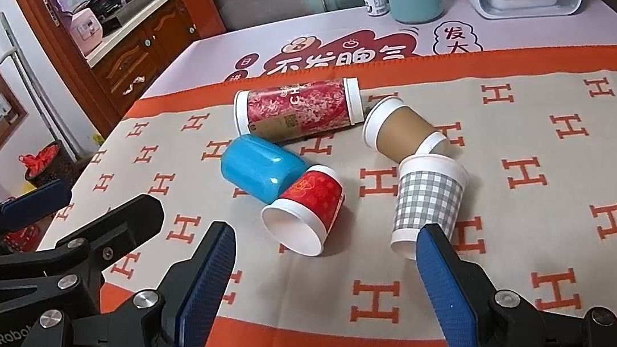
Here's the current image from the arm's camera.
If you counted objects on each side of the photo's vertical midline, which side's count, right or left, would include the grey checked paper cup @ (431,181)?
Right
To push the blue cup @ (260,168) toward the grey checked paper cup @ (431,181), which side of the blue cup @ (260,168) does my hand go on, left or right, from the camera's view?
Left
